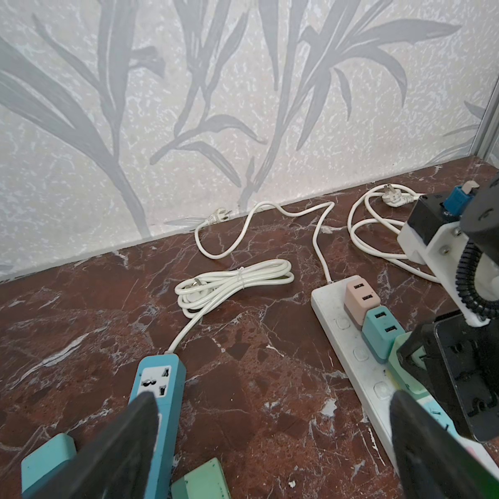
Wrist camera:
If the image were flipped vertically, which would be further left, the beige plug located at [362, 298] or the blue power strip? the blue power strip
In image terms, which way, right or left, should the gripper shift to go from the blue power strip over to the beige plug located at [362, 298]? right
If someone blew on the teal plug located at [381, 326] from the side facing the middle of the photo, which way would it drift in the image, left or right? right
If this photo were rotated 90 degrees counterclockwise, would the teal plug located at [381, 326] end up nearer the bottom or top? top
